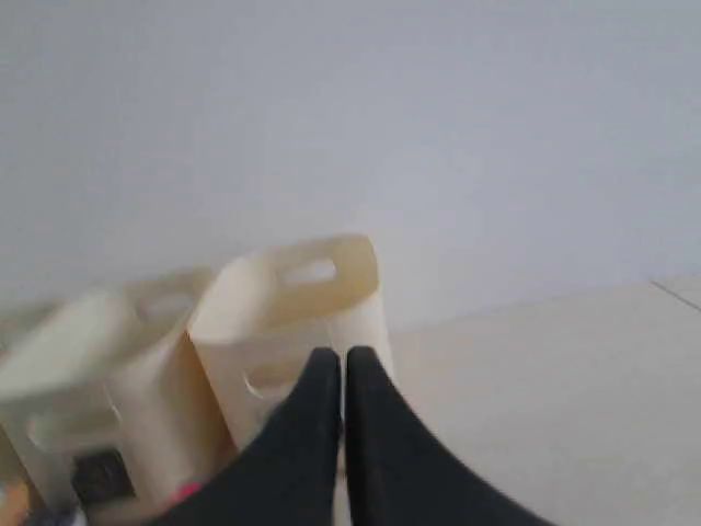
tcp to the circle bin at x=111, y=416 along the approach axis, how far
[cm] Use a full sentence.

In the gripper's forward direction, the gap from the tips to the circle bin at x=111, y=416 measures 27.7 cm.

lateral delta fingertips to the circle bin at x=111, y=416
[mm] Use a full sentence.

Measured sideways from the fingers, the position of the circle bin at x=111, y=416 is 196 mm left.

